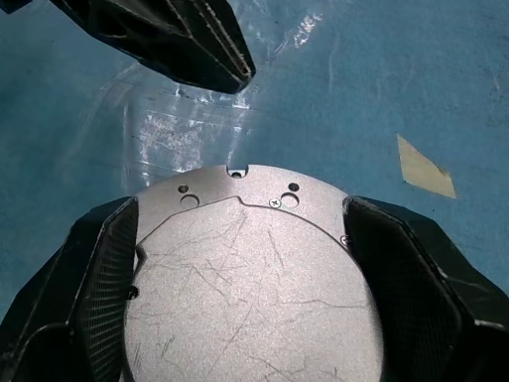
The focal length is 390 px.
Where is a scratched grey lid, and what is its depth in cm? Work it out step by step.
Pixel: (253, 316)
Endpoints: (139, 288), (367, 288)
Size in pixels = 367 - 139 = 228 px
Physical size ≈ 5.0 cm
Depth = focal length × physical size / size in pixels = 390 × 5.0 / 228 = 8.6 cm
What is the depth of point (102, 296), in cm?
7.1
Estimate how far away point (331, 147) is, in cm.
17.6
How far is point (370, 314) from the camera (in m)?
0.08
